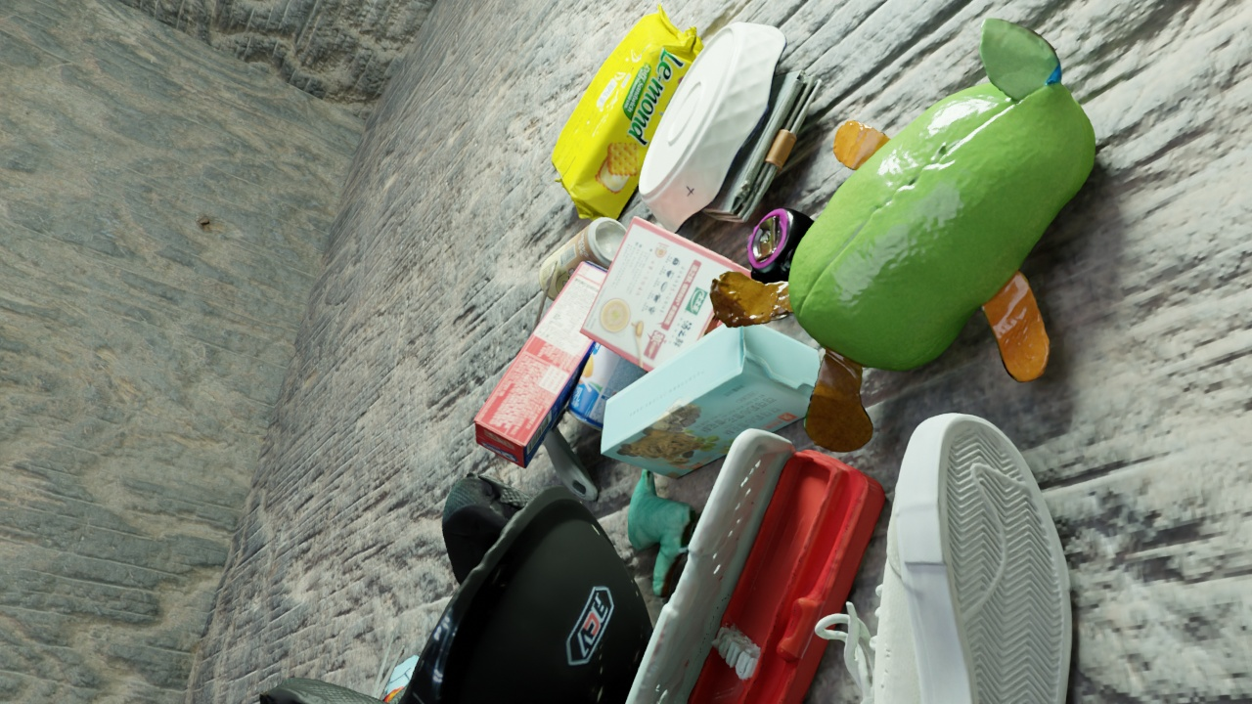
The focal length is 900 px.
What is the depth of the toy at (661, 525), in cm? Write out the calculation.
Edge pixels: (643, 470), (662, 596)
True span ≈ 10.1 cm
Apparent span = sqrt((662 - 643)^2 + (596 - 470)^2) = 127 px
Depth = focal length * true span / apparent span = 900 * 10.1 / 127 = 71.6 cm
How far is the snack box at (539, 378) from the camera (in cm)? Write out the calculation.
Edge pixels: (606, 269), (485, 448)
True span ≈ 20.6 cm
Apparent span = sqrt((606 - 485)^2 + (448 - 269)^2) = 216 px
Depth = focal length * true span / apparent span = 900 * 20.6 / 216 = 85.8 cm
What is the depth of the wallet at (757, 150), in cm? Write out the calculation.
Edge pixels: (805, 74), (725, 221)
True span ≈ 14.4 cm
Apparent span = sqrt((805 - 725)^2 + (221 - 74)^2) = 167 px
Depth = focal length * true span / apparent span = 900 * 14.4 / 167 = 77.6 cm
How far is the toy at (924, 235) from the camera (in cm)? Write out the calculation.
Edge pixels: (717, 317), (1061, 68)
True span ≈ 25.1 cm
Apparent span = sqrt((1061 - 717)^2 + (317 - 68)^2) = 425 px
Depth = focal length * true span / apparent span = 900 * 25.1 / 425 = 53.2 cm
